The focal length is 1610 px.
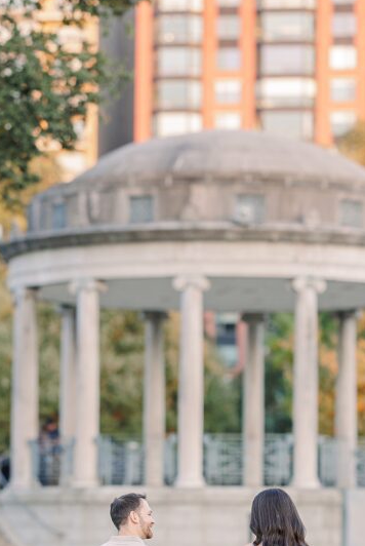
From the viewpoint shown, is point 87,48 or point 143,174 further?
point 143,174

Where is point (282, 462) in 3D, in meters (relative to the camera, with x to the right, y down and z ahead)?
(2.26, 4.28, 36.17)

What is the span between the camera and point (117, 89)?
24654mm

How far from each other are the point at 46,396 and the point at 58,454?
19237 millimetres

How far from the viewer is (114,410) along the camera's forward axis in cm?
5420

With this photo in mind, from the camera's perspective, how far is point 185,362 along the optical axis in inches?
1252

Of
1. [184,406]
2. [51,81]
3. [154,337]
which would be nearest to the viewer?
[51,81]

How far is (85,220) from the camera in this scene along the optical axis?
108ft

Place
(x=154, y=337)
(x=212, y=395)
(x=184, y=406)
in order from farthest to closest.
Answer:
(x=212, y=395) → (x=154, y=337) → (x=184, y=406)

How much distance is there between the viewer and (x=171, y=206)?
106 ft

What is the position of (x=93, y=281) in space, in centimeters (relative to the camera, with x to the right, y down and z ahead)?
(-179, 18, 3254)

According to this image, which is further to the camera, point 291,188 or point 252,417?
point 252,417

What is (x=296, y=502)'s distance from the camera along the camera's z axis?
31.0m

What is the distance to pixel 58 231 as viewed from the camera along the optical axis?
1293 inches

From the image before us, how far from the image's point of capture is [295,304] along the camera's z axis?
33.7 metres

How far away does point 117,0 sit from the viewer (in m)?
24.2

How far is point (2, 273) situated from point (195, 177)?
108ft

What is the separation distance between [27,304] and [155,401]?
459cm

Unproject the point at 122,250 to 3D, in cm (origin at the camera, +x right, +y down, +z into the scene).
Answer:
(-120, -44, 3228)

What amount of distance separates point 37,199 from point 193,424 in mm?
6346

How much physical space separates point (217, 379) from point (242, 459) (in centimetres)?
2086

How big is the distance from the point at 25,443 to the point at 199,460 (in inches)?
182

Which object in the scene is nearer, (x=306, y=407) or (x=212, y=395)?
(x=306, y=407)
